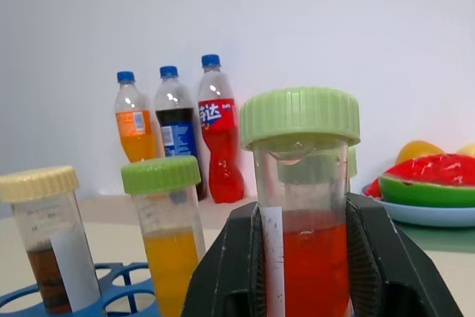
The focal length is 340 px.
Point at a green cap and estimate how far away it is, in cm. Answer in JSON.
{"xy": [167, 173], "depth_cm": 14.8}
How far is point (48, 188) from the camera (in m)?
0.16
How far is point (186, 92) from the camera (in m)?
0.64
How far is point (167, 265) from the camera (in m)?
0.16
